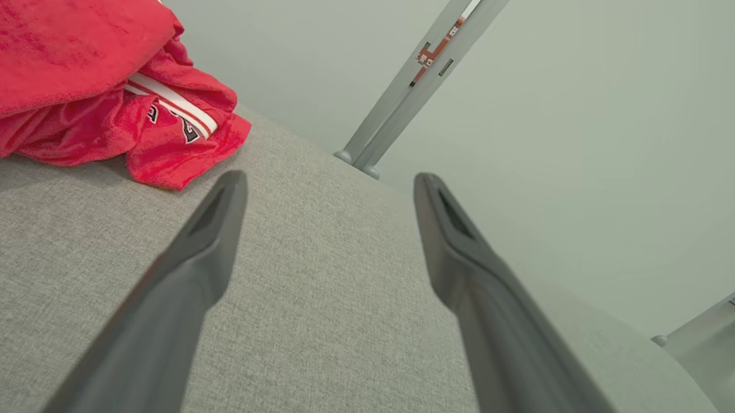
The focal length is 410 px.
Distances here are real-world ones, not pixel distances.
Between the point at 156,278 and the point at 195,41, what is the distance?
0.72 m

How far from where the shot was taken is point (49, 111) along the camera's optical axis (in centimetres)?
20.4

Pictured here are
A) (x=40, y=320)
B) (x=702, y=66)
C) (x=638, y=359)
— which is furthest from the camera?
(x=702, y=66)

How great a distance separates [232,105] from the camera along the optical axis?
13.13 inches

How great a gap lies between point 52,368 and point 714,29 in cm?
98.5

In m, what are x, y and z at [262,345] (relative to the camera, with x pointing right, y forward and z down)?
(-0.061, 0.238, 0.081)

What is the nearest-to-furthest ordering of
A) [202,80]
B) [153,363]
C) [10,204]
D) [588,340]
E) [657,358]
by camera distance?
[153,363], [10,204], [202,80], [588,340], [657,358]

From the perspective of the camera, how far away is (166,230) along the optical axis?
0.816ft

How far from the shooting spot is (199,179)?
29.9 centimetres

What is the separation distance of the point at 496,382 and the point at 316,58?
2.300 feet

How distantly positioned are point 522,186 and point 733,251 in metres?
0.56

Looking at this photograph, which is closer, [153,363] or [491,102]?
[153,363]

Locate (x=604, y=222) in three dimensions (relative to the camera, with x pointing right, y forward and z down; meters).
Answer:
(0.508, 0.937, 0.031)

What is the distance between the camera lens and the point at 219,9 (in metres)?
0.64

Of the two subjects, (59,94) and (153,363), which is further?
(59,94)

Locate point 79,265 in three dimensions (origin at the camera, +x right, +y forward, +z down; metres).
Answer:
(-0.154, 0.202, 0.032)

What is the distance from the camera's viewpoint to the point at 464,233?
0.301ft

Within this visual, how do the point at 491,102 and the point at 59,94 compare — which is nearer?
the point at 59,94

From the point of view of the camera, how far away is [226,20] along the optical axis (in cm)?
64.6

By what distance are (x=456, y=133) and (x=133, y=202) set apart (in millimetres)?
651

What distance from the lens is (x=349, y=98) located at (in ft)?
2.44

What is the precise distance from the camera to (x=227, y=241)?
84 millimetres

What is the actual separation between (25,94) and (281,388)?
0.21 metres
